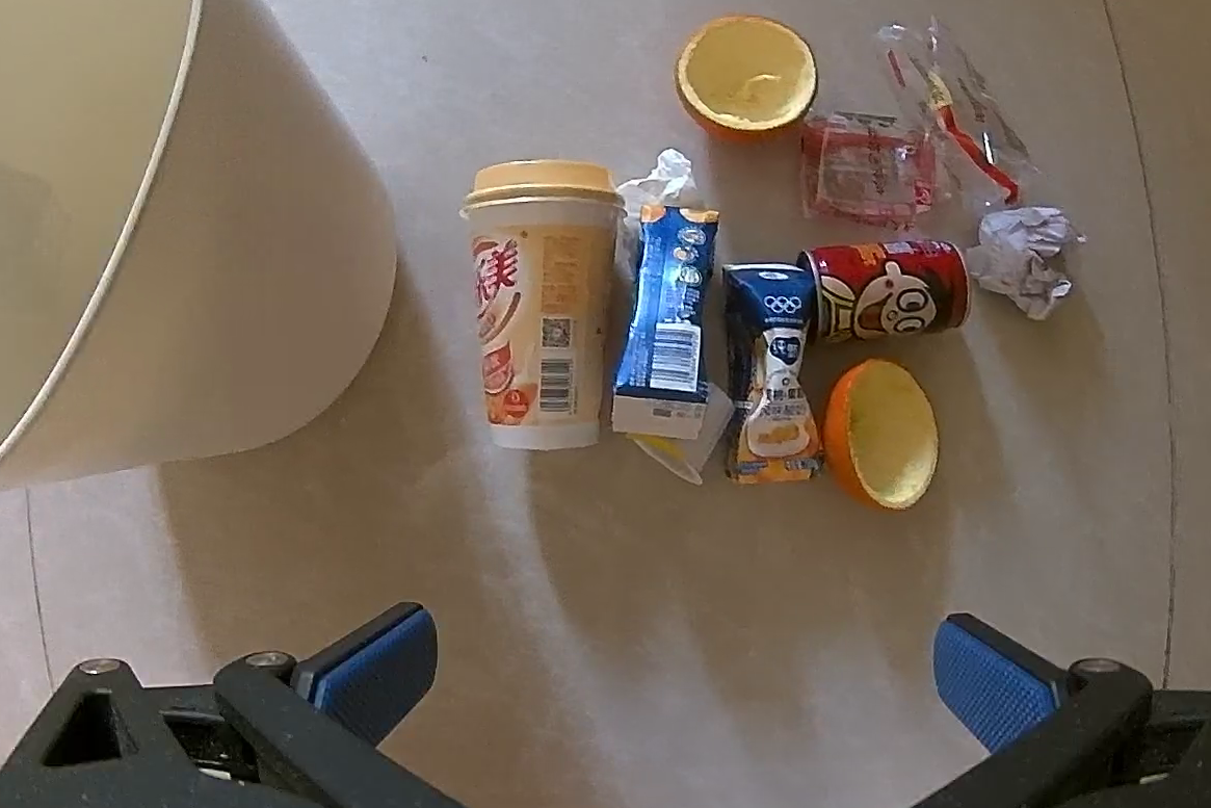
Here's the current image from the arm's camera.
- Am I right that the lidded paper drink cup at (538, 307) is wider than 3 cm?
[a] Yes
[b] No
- a
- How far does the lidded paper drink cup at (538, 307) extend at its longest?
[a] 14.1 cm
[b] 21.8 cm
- a
